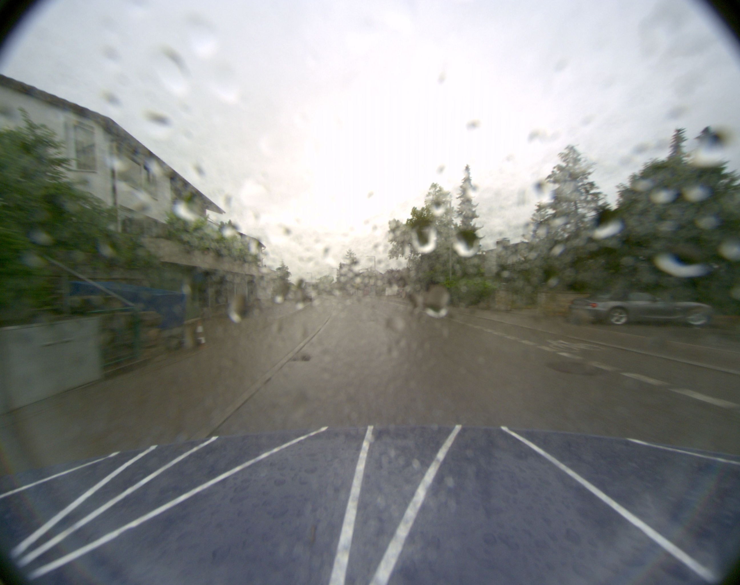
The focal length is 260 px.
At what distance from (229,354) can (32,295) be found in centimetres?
375

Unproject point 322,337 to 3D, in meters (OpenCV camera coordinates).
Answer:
(-1.86, 1.60, 9.91)

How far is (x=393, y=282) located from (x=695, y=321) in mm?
38705

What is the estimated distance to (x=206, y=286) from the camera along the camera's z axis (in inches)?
707

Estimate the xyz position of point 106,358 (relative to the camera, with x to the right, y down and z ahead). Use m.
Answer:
(-5.00, 1.20, 4.91)

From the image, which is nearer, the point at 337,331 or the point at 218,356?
the point at 218,356

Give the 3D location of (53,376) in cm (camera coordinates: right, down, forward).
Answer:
(-454, 116, 372)

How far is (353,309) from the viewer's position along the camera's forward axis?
2198 centimetres

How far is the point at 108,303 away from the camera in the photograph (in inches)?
205

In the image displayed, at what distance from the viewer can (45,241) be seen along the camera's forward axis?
6746 millimetres

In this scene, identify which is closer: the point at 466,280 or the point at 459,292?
the point at 459,292

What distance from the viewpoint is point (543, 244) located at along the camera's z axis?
20.8m

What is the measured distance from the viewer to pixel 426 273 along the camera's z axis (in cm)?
2211

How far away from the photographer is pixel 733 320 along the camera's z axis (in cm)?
1016

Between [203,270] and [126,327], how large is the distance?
1092 centimetres

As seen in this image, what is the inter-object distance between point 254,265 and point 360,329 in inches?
555

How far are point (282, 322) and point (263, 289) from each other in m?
19.2

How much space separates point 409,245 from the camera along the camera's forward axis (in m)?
23.5

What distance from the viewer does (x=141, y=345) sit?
534 cm

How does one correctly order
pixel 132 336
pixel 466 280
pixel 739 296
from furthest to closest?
1. pixel 466 280
2. pixel 739 296
3. pixel 132 336

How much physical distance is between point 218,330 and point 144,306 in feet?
14.7

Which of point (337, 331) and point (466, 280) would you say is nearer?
point (337, 331)

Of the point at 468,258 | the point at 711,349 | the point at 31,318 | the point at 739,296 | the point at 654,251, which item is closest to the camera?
the point at 31,318
